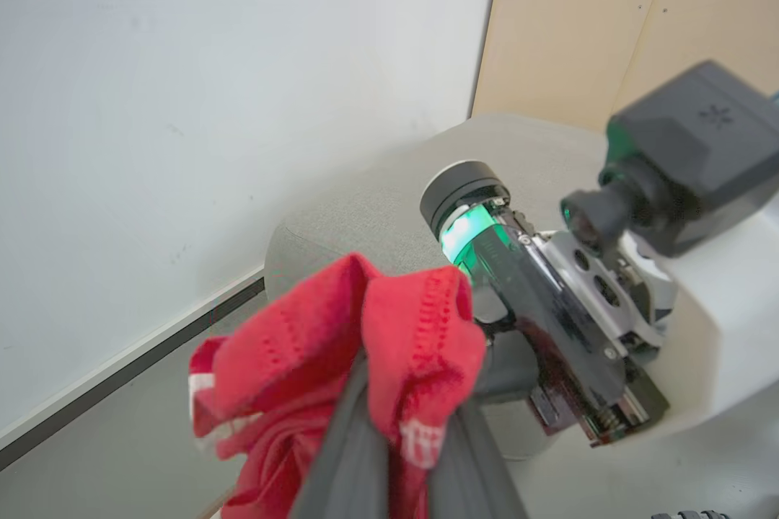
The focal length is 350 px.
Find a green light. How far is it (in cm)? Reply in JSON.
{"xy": [474, 220], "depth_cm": 16.5}
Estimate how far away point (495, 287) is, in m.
0.148
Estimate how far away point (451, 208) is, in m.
0.173
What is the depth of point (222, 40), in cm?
61.9
